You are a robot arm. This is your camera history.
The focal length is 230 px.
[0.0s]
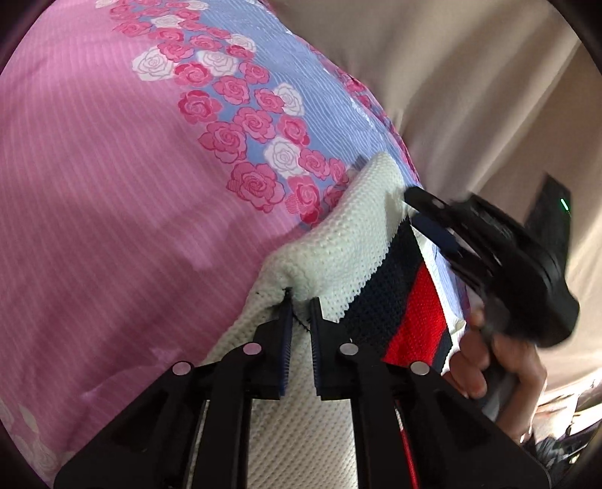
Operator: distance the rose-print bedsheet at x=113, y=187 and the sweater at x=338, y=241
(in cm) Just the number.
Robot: 12.7
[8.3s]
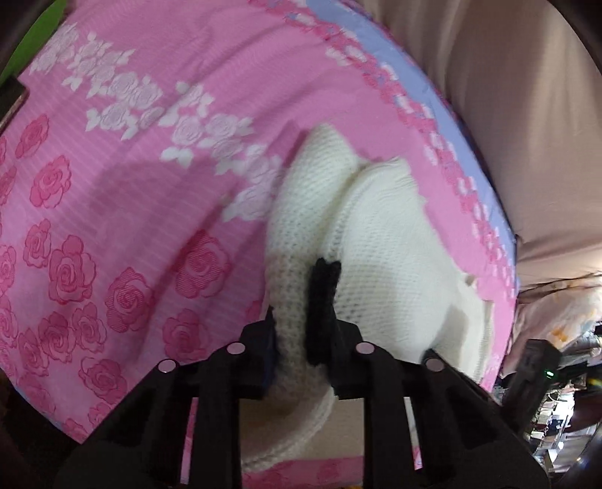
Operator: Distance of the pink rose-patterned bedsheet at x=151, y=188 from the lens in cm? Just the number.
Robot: 11.4
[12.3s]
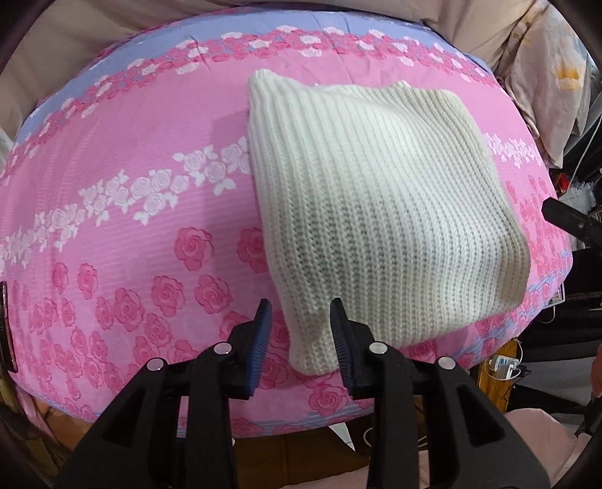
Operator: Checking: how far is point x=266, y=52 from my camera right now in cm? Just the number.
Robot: 26.4
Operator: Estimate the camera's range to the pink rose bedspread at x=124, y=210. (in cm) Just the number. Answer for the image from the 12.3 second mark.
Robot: 18.9
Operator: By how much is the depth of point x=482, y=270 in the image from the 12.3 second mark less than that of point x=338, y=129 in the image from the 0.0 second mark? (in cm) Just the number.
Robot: 8.4
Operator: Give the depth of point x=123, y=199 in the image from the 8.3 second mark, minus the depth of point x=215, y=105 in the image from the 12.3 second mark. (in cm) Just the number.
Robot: -12.3
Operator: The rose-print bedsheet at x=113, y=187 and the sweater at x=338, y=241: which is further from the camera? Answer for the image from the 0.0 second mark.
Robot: sweater
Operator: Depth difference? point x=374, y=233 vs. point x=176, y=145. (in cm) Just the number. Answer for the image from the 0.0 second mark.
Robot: 6.2
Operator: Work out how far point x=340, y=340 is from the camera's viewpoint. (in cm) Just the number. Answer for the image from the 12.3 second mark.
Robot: 9.0
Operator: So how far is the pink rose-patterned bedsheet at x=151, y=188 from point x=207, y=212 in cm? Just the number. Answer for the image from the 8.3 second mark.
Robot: 3.9
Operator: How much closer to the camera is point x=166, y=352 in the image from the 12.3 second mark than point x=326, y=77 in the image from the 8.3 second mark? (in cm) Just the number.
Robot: 3.5
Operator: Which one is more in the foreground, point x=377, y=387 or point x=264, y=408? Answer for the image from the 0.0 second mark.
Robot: point x=377, y=387
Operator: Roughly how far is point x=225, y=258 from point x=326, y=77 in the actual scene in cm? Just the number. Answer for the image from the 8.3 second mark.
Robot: 20.9
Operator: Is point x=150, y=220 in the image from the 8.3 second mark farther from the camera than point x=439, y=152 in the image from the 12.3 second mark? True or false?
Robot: False
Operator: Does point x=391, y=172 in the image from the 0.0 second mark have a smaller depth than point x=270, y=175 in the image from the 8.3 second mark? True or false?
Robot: False
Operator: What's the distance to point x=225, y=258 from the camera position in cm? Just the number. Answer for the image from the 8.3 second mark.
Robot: 13.4
